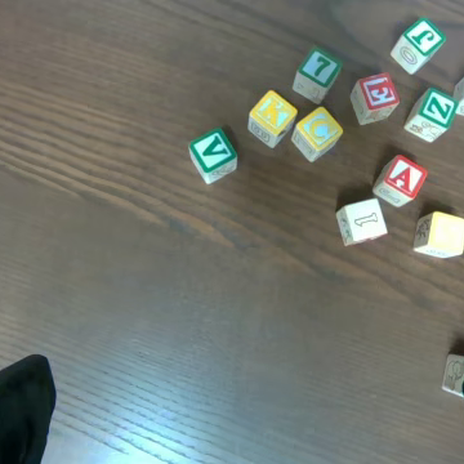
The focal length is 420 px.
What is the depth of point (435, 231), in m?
0.340
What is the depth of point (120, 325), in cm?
34.1
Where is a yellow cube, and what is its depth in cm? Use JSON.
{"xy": [440, 227], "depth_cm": 34.1}
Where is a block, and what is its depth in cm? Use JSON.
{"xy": [423, 39], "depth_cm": 37.0}
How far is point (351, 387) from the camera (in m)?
0.345
